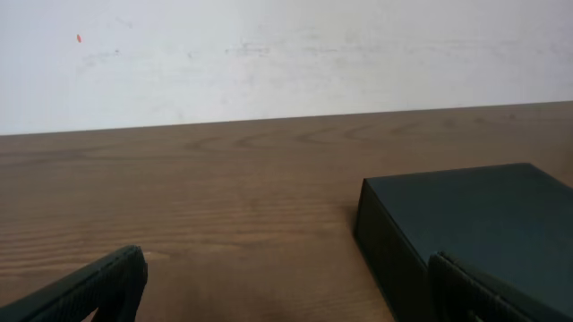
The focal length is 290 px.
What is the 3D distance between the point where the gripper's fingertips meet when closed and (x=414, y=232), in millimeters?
172

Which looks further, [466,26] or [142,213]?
[466,26]

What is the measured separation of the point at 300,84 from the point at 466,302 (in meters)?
0.558

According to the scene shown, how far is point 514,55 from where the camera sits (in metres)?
0.669

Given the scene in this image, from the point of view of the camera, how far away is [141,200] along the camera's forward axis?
0.383 meters

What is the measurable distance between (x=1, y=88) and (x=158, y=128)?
0.254 m

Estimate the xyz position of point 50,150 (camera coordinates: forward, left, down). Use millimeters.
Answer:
(491, 407, -18)

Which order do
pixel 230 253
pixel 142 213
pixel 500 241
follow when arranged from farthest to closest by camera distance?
pixel 142 213, pixel 230 253, pixel 500 241

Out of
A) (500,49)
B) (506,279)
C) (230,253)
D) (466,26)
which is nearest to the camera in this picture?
(506,279)

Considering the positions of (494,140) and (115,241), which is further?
(494,140)

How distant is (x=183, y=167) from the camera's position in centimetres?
45.6

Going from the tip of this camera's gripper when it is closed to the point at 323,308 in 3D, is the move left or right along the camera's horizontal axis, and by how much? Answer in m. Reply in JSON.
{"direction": "right", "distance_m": 0.032}

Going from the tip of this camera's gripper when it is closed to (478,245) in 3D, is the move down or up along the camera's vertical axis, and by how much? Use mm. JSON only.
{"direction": "down", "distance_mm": 31}

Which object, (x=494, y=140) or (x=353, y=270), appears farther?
(x=494, y=140)

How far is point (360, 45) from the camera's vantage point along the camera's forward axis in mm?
583

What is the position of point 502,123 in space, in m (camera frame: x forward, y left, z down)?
(0.636, -0.472, -0.083)

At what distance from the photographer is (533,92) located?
73.7 cm

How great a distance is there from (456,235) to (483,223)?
0.112 feet

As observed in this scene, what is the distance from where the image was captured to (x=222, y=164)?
1.531ft

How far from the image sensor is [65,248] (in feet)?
1.024

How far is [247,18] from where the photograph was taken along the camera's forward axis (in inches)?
20.34

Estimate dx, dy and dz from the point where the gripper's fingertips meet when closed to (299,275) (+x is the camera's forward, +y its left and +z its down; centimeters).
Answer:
(19.6, -1.2, 8.0)

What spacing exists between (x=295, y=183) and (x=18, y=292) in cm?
31.7

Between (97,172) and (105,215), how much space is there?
0.376 feet

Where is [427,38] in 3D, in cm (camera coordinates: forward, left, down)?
(60.3, -29.0, -25.8)

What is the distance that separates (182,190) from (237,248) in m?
0.139

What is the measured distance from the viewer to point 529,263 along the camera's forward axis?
20.8 centimetres
